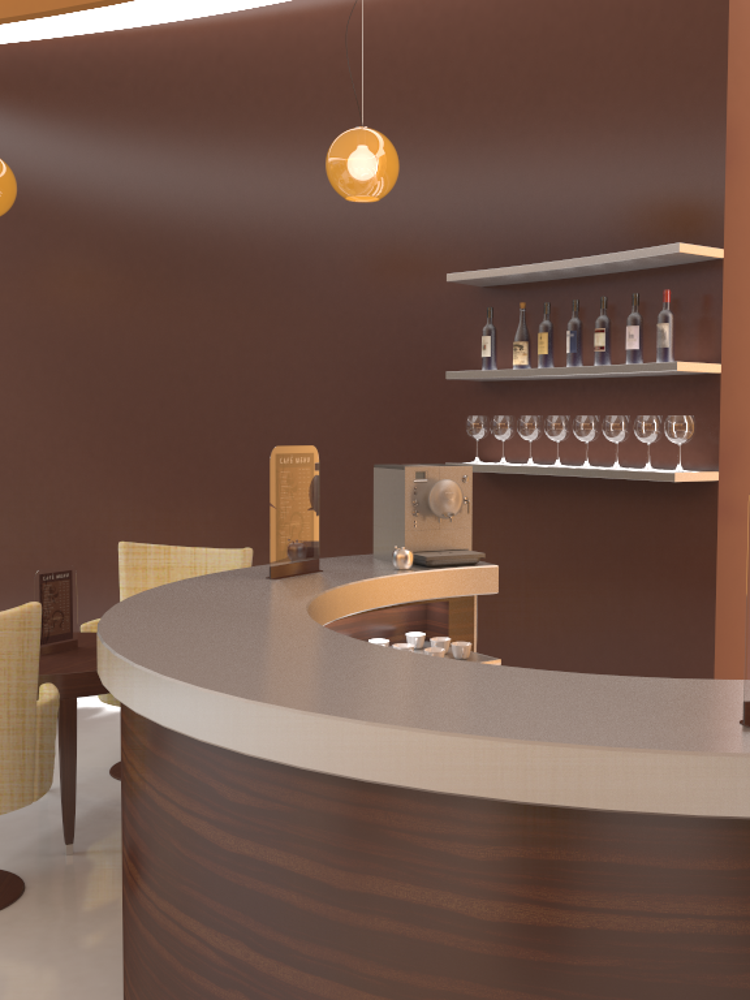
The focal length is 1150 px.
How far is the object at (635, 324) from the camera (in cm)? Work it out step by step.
Opposite edges: (634, 294), (633, 364)
Actual size ~ 28.5 cm
Size in the image = sqrt((634 - 633)**2 + (364 - 294)**2) = 70 px
Depth = focal length * actual size / size in the image = 1150 * 28.5 / 70 = 468.2 cm
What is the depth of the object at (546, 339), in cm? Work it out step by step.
Opposite edges: (546, 302), (546, 367)
Actual size ~ 28.8 cm
Size in the image = 367 - 302 = 65 px
Depth = focal length * actual size / size in the image = 1150 * 28.8 / 65 = 509.5 cm
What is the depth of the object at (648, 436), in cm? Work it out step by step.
Opposite edges: (653, 414), (646, 470)
Actual size ~ 22.9 cm
Size in the image = sqrt((653 - 646)**2 + (470 - 414)**2) = 56 px
Depth = focal length * actual size / size in the image = 1150 * 22.9 / 56 = 470.3 cm
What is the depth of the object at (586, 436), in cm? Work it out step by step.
Opposite edges: (592, 414), (584, 468)
Actual size ~ 23.0 cm
Size in the image = sqrt((592 - 584)**2 + (468 - 414)**2) = 55 px
Depth = focal length * actual size / size in the image = 1150 * 23.0 / 55 = 480.9 cm
